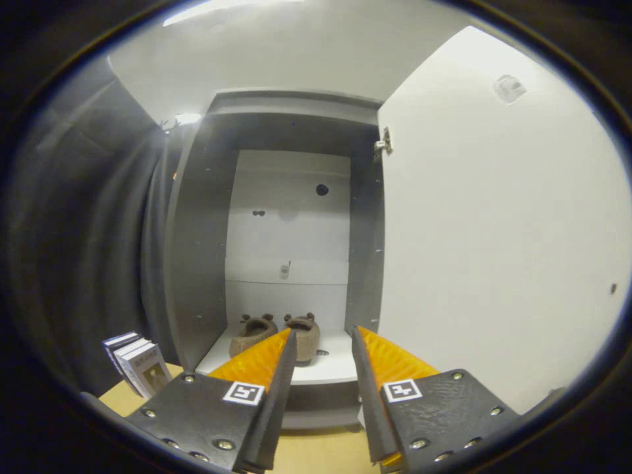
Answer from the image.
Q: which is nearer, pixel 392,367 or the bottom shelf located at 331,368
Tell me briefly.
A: Pixel 392,367 is closest.
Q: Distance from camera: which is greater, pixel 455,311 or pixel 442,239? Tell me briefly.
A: It's pixel 442,239.
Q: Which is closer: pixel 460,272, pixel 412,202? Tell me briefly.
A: It's pixel 460,272.
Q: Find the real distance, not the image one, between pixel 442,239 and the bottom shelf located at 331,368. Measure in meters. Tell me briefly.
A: I get 0.318 metres.
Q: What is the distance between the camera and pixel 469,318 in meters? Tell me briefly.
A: The camera is 0.150 metres from pixel 469,318.
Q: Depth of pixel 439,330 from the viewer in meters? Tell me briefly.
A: Somewhere near 0.188 metres.
